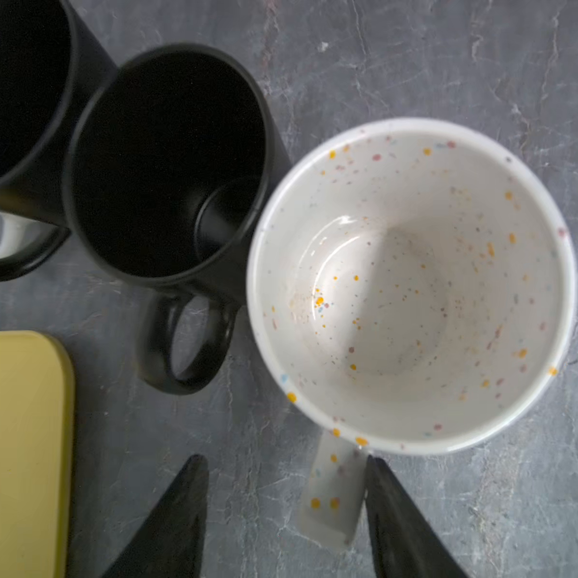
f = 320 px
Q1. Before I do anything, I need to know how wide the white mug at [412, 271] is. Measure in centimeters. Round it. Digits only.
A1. 9

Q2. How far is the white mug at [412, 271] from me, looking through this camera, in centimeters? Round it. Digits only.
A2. 18

